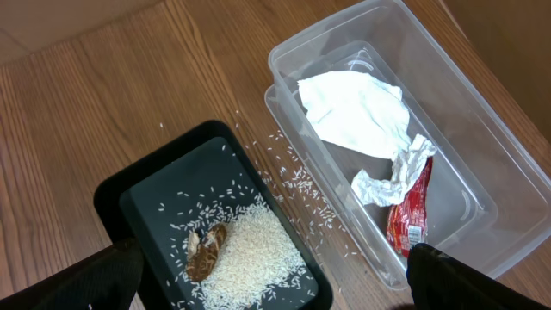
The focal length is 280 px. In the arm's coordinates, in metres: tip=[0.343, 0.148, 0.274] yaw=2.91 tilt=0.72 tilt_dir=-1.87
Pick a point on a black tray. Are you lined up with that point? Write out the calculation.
Black tray: pixel (155, 194)
Spot straight below the gripper: (263, 237)
Offset right in the image ~ -0.145 m
Offset up in the image ~ 0.054 m
Image right, in the arm's axes = (cos(yaw), sin(yaw)) = (cos(2.91), sin(2.91)) = (-0.973, 0.230)
Image up, in the arm's axes = (-sin(yaw), cos(yaw)) = (-0.230, -0.973)
Move = offset right * image right + offset up * image up = -0.145 * (-0.973, 0.230) + 0.054 * (-0.230, -0.973) = (0.129, -0.086) m
Target = tip + move = (0.343, 0.148) + (0.129, -0.086) = (0.472, 0.062) m
Length of the move = sqrt(0.129**2 + (-0.086)**2) = 0.155 m
Lined up (within 0.02 m)? 0.155 >= 0.02, so no
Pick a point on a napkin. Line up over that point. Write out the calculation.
Napkin: pixel (353, 108)
Spot straight below the gripper: (263, 237)
Offset right in the image ~ 0.123 m
Offset up in the image ~ 0.174 m
Image right, in the arm's axes = (cos(yaw), sin(yaw)) = (cos(2.91), sin(2.91)) = (-0.973, 0.230)
Image up, in the arm's axes = (-sin(yaw), cos(yaw)) = (-0.230, -0.973)
Move = offset right * image right + offset up * image up = 0.123 * (-0.973, 0.230) + 0.174 * (-0.230, -0.973) = (-0.160, -0.141) m
Target = tip + move = (0.343, 0.148) + (-0.160, -0.141) = (0.183, 0.007) m
Length of the move = sqrt((-0.160)**2 + (-0.141)**2) = 0.213 m
Lined up before moving (within 0.02 m)? 0.213 >= 0.02, so no
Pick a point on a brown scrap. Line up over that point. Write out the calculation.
Brown scrap: pixel (205, 252)
Spot straight below the gripper: (263, 237)
Offset right in the image ~ -0.071 m
Offset up in the image ~ -0.019 m
Image right, in the arm's axes = (cos(yaw), sin(yaw)) = (cos(2.91), sin(2.91)) = (-0.973, 0.230)
Image up, in the arm's axes = (-sin(yaw), cos(yaw)) = (-0.230, -0.973)
Move = offset right * image right + offset up * image up = -0.071 * (-0.973, 0.230) + (-0.019) * (-0.230, -0.973) = (0.073, 0.002) m
Target = tip + move = (0.343, 0.148) + (0.073, 0.002) = (0.416, 0.150) m
Length of the move = sqrt(0.073**2 + 0.002**2) = 0.073 m
Lined up before moving (within 0.02 m)? 0.073 >= 0.02, so no
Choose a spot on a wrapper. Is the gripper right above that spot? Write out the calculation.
Wrapper: pixel (411, 211)
Spot straight below the gripper: (263, 237)
Offset right in the image ~ 0.191 m
Offset up in the image ~ 0.033 m
Image right, in the arm's axes = (cos(yaw), sin(yaw)) = (cos(2.91), sin(2.91)) = (-0.973, 0.230)
Image up, in the arm's axes = (-sin(yaw), cos(yaw)) = (-0.230, -0.973)
Move = offset right * image right + offset up * image up = 0.191 * (-0.973, 0.230) + 0.033 * (-0.230, -0.973) = (-0.193, 0.012) m
Target = tip + move = (0.343, 0.148) + (-0.193, 0.012) = (0.150, 0.160) m
Length of the move = sqrt((-0.193)**2 + 0.012**2) = 0.193 m
Lined up (within 0.02 m)? 0.193 >= 0.02, so no
